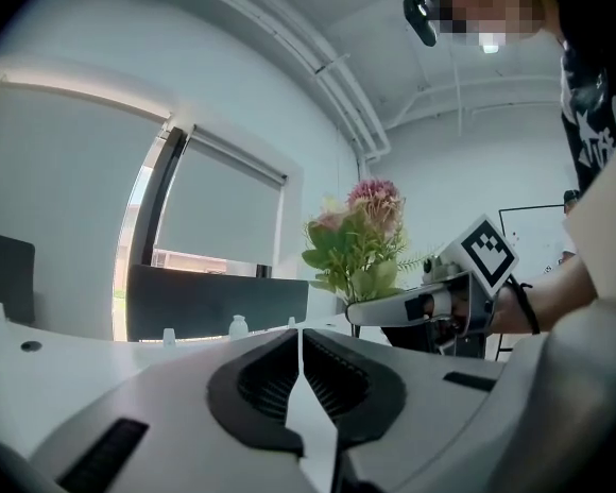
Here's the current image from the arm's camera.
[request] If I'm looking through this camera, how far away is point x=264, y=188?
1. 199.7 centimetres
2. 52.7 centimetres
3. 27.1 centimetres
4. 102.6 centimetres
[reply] 4.
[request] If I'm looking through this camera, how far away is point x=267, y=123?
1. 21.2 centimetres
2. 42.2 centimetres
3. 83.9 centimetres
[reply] 3.
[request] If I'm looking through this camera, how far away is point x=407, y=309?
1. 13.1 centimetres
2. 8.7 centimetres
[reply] 1.
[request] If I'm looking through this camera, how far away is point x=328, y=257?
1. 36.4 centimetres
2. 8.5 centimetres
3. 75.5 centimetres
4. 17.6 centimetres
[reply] 4.
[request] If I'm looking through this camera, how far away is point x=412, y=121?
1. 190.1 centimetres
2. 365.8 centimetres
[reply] 1.
